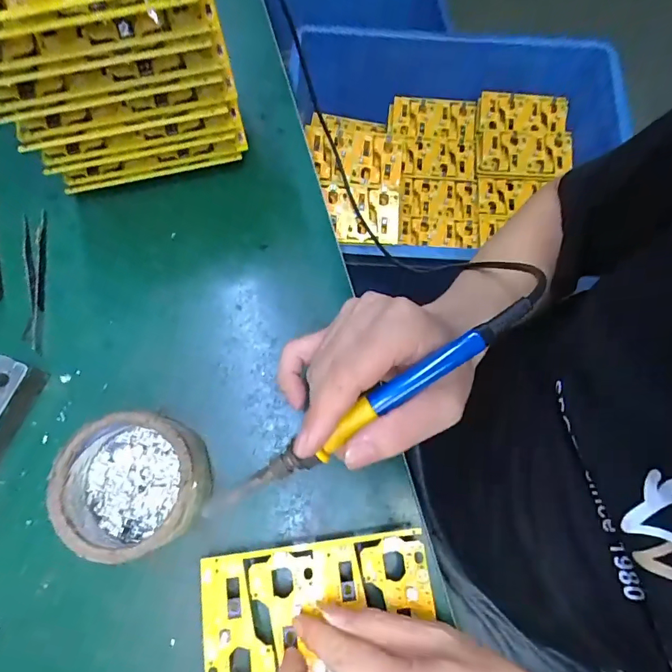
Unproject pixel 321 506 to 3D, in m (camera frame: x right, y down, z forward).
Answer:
(-0.010, 0.118, 0.308)

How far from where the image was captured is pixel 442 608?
0.927 feet

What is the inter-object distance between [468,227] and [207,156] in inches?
18.68

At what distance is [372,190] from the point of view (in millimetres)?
621

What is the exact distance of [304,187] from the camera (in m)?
0.37

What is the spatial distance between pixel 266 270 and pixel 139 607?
0.25 metres

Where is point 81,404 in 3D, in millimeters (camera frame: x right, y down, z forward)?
(-184, 49, 324)

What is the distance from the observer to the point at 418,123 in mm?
778

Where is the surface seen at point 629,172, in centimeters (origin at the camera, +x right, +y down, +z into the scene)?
(18.4, -10.3, 28.0)

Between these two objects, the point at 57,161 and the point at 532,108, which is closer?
the point at 57,161

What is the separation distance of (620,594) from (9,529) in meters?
0.41

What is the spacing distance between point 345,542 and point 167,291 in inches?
8.74

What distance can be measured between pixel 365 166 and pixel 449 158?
199 mm

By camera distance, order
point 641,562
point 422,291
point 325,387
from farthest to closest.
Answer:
point 422,291
point 641,562
point 325,387

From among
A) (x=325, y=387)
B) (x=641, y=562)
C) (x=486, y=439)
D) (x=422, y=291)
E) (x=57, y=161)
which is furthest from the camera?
(x=422, y=291)

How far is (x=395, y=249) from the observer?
24.51 inches

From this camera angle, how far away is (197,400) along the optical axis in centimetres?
33.1

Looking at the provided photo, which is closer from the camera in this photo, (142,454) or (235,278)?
(142,454)

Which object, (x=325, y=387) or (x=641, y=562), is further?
(x=641, y=562)

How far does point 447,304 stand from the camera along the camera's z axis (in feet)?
1.04

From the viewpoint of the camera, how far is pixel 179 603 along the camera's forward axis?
0.951 ft

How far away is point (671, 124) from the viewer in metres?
0.26

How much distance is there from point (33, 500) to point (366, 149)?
555 mm
